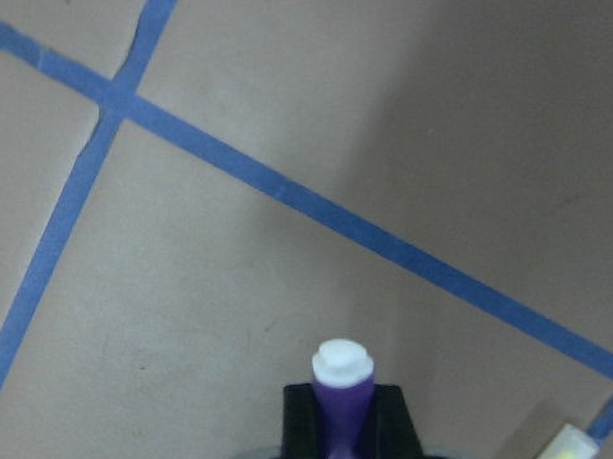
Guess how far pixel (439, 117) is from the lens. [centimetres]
22.3 cm

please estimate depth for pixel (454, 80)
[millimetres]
219 mm

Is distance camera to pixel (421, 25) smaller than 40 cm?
yep

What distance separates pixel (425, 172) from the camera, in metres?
0.229 m

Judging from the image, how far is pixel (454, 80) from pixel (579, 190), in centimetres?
6.5 cm

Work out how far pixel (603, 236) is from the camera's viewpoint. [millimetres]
234 mm

